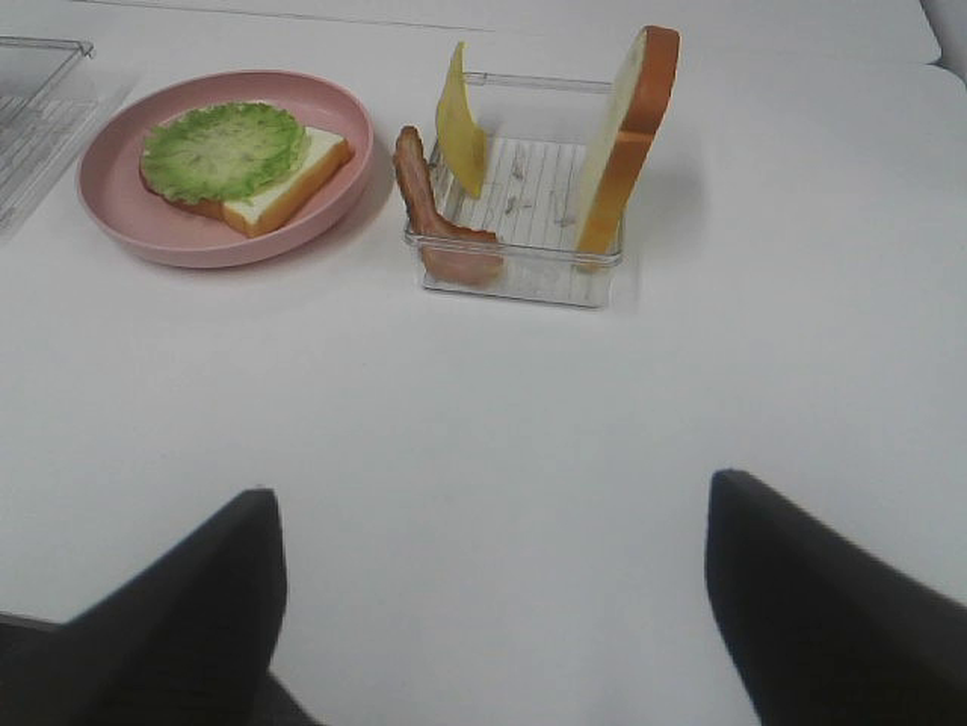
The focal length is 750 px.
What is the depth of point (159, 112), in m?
0.59
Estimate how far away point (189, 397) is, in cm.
43.6
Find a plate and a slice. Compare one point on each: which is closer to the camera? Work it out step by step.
Plate: at (166, 235), depth ≈ 51.5 cm
Slice: at (620, 147), depth ≈ 42.5 cm
Comparison: 42.5 < 51.5
Answer: slice
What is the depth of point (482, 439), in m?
0.41
